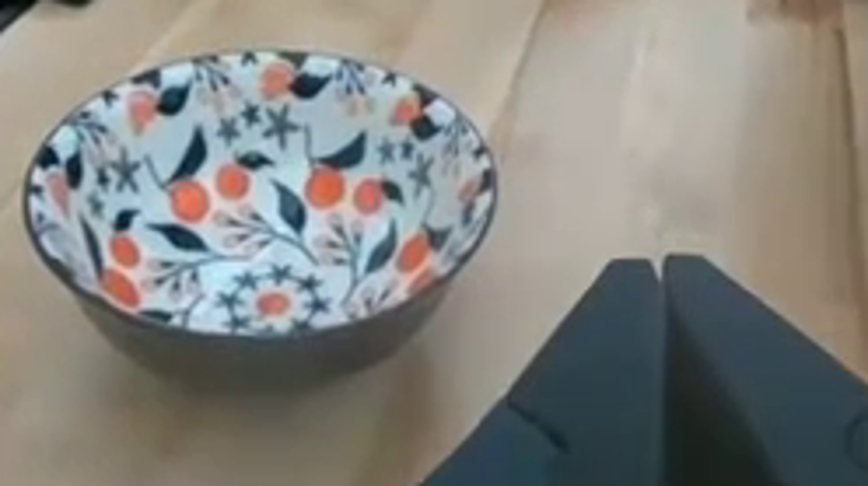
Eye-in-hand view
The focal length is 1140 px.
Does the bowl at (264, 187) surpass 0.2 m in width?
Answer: No.
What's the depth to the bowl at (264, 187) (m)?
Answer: 0.35 m.
